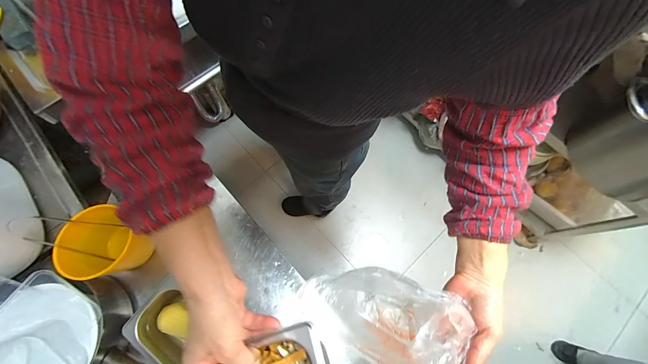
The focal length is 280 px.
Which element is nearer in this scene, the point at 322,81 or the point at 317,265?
the point at 322,81

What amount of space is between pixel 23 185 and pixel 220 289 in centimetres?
50.9

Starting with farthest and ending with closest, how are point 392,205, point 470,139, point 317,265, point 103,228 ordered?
1. point 392,205
2. point 317,265
3. point 103,228
4. point 470,139

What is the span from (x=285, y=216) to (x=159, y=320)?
3.139ft

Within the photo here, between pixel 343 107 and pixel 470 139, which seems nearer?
pixel 343 107

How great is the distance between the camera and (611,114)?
763mm

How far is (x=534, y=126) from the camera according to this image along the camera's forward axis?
11.75 inches

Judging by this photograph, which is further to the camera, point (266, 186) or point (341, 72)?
point (266, 186)

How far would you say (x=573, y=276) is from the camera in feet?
4.47

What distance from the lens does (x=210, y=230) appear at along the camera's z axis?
11.61 inches

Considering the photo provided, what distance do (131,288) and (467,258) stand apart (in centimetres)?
55.9

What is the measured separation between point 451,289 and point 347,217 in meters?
0.99

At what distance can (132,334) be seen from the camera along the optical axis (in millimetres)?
423

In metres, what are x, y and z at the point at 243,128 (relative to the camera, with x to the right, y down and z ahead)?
(-0.410, -0.275, 1.429)

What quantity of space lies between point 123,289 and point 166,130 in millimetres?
388

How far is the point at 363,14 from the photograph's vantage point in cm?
19.6

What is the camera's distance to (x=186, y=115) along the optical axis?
288mm

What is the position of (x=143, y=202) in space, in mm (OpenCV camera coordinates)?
(-164, 18, 254)

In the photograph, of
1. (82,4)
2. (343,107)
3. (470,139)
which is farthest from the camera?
(470,139)

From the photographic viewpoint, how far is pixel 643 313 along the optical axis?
1259mm

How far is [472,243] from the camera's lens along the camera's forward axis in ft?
1.24

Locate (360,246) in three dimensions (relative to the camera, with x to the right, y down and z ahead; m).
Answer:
(0.173, 0.305, 1.319)

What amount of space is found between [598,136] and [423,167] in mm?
715
